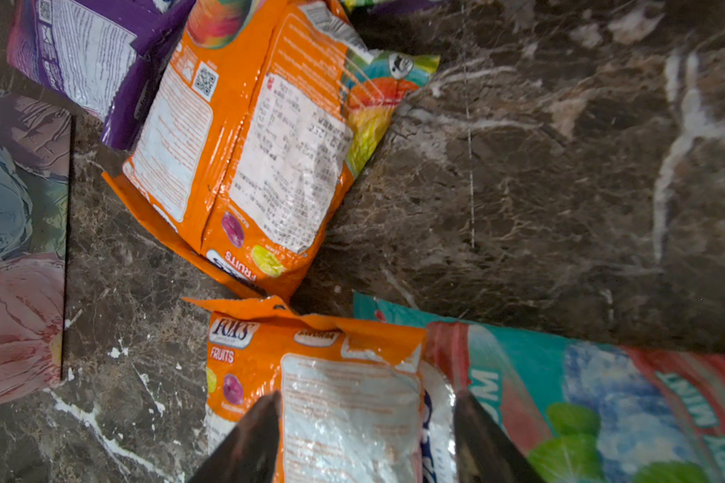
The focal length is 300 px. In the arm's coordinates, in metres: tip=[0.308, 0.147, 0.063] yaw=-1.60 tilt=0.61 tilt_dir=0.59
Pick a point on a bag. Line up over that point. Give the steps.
Bag: pixel (635, 427)
Going straight down, the gripper lands at: (375, 391)
Error right in the image ≈ 0.077 m
Error up in the image ≈ -0.003 m
Image right, in the arm's axes = (cos(yaw), sin(yaw)) = (cos(-1.60), sin(-1.60)) = (-0.029, -1.000)
Image up, in the arm's axes = (-sin(yaw), cos(yaw)) = (1.000, -0.029)
Move = error right × image right + error up × image up = 0.077 × (-0.029, -1.000) + (-0.003) × (1.000, -0.029) = (-0.005, -0.077) m
Goal = tip + move = (0.308, 0.147) + (-0.005, -0.077) = (0.303, 0.070) m
Distance to move = √((-0.005)² + (-0.077)²) = 0.077 m
Lined up before the move (within 0.02 m)? 0.077 ≥ 0.02, so no
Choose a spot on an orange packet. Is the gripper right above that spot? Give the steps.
Orange packet: pixel (341, 367)
Going straight down, the gripper lands at: (375, 391)
Error right in the image ≈ -0.013 m
Error up in the image ≈ 0.007 m
Image right, in the arm's axes = (cos(yaw), sin(yaw)) = (cos(-1.60), sin(-1.60)) = (-0.029, -1.000)
Image up, in the arm's axes = (-sin(yaw), cos(yaw)) = (1.000, -0.029)
Move = error right × image right + error up × image up = -0.013 × (-0.029, -1.000) + 0.007 × (1.000, -0.029) = (0.007, 0.013) m
Goal = tip + move = (0.308, 0.147) + (0.007, 0.013) = (0.315, 0.160) m
Distance to move = √(0.007² + 0.013²) = 0.015 m
Lined up (within 0.02 m)? 0.015 < 0.02, so yes
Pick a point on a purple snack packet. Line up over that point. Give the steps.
Purple snack packet: pixel (96, 32)
Going straight down, the gripper lands at: (375, 391)
Error right in the image ≈ -0.169 m
Error up in the image ≈ 0.164 m
Image right, in the arm's axes = (cos(yaw), sin(yaw)) = (cos(-1.60), sin(-1.60)) = (-0.029, -1.000)
Image up, in the arm's axes = (-sin(yaw), cos(yaw)) = (1.000, -0.029)
Move = error right × image right + error up × image up = -0.169 × (-0.029, -1.000) + 0.164 × (1.000, -0.029) = (0.169, 0.164) m
Goal = tip + move = (0.308, 0.147) + (0.169, 0.164) = (0.477, 0.311) m
Distance to move = √(0.169² + 0.164²) = 0.235 m
Lined up before the move (within 0.02 m)? 0.235 ≥ 0.02, so no
